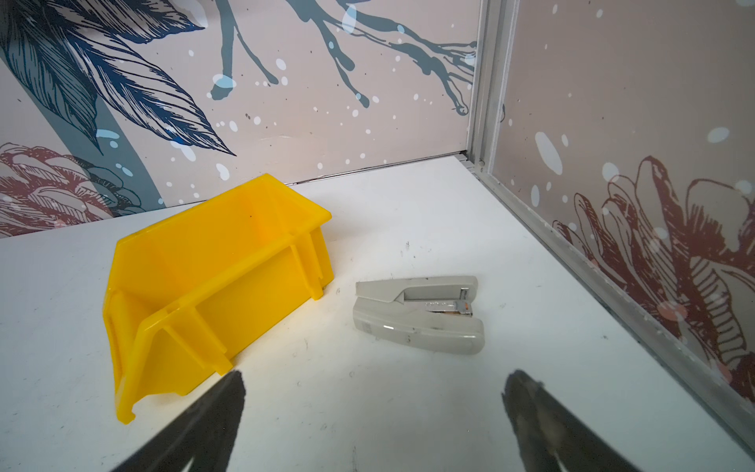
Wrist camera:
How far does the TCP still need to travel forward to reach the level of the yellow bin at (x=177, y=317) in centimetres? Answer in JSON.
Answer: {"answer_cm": 6.2}
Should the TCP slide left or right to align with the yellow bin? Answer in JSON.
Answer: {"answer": "left"}
